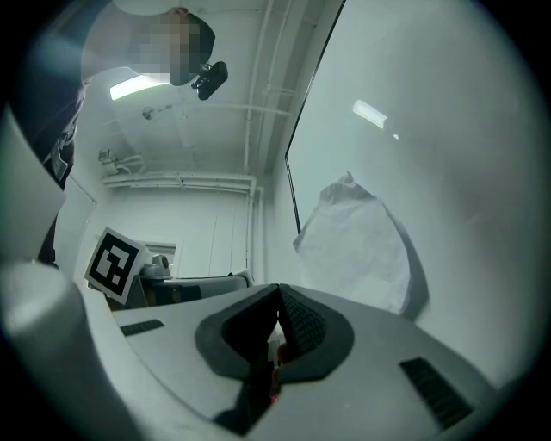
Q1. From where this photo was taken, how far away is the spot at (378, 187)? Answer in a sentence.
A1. The spot at (378, 187) lies at roughly 14 centimeters from the camera.

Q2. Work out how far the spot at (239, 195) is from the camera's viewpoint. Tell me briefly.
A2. The depth at the spot at (239, 195) is 242 centimeters.

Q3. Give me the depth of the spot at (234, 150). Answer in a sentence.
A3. The distance between the lens and the spot at (234, 150) is 240 centimeters.

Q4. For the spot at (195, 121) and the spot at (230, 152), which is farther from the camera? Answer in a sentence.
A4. Between the spot at (195, 121) and the spot at (230, 152), the more distant from the lens is the spot at (230, 152).

